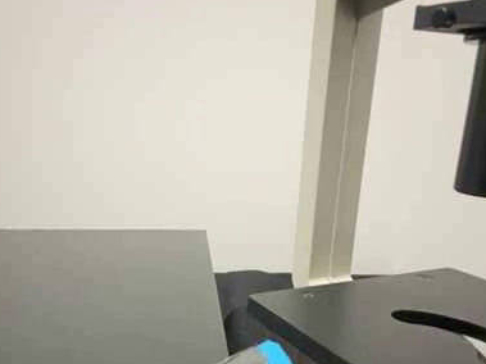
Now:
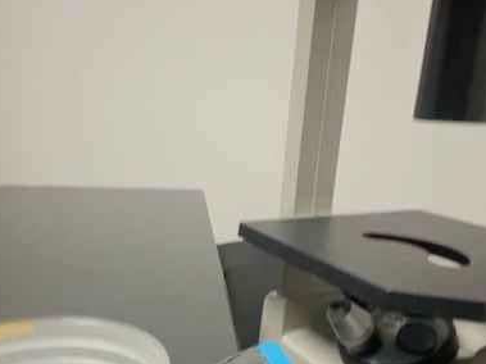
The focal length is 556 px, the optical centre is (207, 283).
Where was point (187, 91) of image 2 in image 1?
[188, 120]
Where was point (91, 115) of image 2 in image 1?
[88, 146]
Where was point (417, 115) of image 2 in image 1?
[458, 188]
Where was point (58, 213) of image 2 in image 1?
[46, 272]
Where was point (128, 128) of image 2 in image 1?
[127, 159]
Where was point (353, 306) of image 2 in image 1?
out of view
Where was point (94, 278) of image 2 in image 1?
out of view
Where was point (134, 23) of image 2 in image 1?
[131, 51]
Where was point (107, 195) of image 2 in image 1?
[101, 244]
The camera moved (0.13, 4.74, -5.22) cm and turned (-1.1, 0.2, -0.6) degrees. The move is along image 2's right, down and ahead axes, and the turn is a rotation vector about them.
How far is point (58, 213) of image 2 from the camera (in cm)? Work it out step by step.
In image 1: (46, 272)
Lens distortion: small
With the camera's turn undone = (46, 272) rotated by (1.1, -0.2, 0.6) degrees = (44, 260)
Parallax in y = 260 − 213 = 47 px
Pixels from centre = 260 − 283 = -23 px
Depth = (focal length × move down − pixels from centre × move ahead) ÷ parallax = (556 × 4.74 − (-23) × (-5.22)) ÷ 47 = (2635.44 − 120.06) ÷ 47 = 2515.38 ÷ 47 = 53.5 cm
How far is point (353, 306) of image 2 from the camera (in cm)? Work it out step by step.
In image 1: out of view, so can't triangulate
Estimated depth ≈ 34.7 cm
